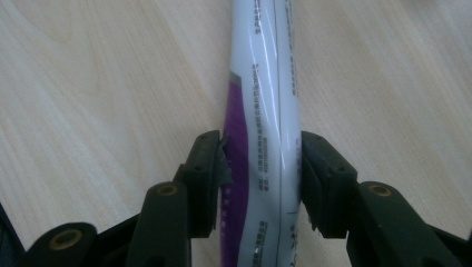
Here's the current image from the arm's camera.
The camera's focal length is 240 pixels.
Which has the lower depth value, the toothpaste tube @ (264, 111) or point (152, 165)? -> The toothpaste tube @ (264, 111).
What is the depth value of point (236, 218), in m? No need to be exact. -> 0.09 m.
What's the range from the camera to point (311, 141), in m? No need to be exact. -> 0.08 m.
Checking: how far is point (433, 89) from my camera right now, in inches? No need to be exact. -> 5 in.
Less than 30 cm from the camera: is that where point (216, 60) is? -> Yes.
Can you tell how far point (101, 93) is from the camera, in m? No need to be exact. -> 0.12 m.
